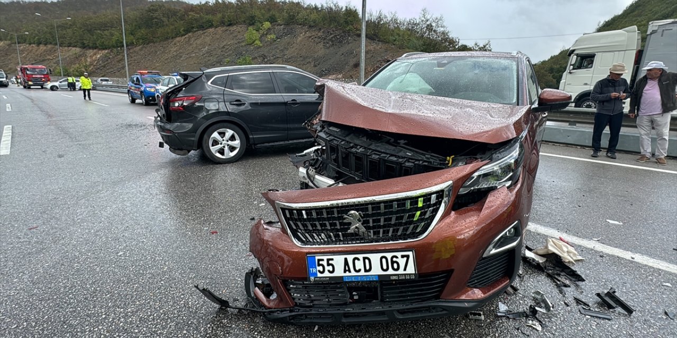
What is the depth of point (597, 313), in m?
2.158
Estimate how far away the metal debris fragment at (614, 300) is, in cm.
226.2
